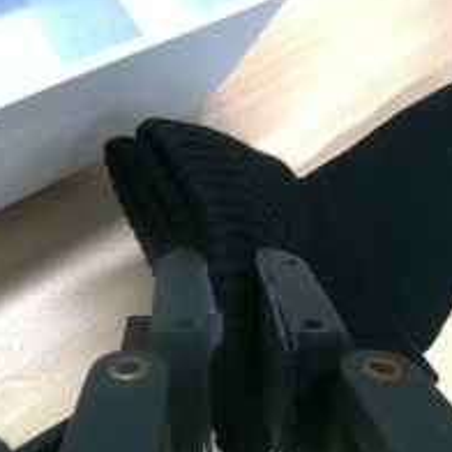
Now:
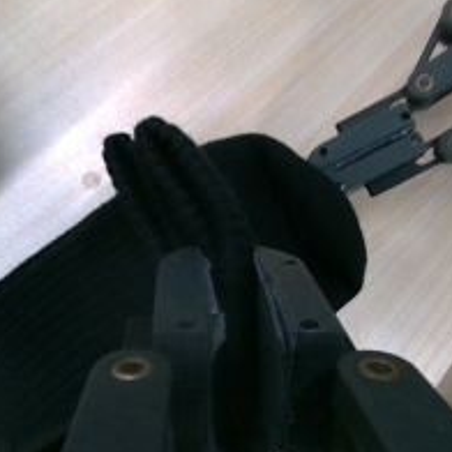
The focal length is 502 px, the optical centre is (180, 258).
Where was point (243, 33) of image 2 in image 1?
[392, 87]
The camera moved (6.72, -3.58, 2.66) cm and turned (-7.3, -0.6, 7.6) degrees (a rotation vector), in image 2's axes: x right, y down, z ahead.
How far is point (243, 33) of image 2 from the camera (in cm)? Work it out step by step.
Same point in image 1: (392, 87)
Lens distortion: small
Without the rotation = (392, 87) rotated by (7.3, 0.6, -7.6) degrees = (380, -18)
Disparity in x = 380 - 243 = 137 px
Pixels from centre = 380 - 180 = 200 px
Depth = (focal length · move right - pixels from centre · move ahead) / disparity = (502 · 6.72 - 200 · 2.66) / 137 = (3373.44 - 532) / 137 = 2841.44 / 137 = 20.7 cm
